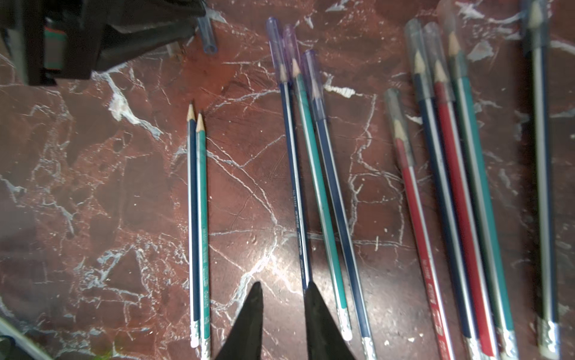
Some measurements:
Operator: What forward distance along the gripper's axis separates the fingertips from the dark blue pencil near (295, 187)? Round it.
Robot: 0.06 metres.
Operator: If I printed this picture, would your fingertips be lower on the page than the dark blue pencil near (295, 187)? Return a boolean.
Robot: True.
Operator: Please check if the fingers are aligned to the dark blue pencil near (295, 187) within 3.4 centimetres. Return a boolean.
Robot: True
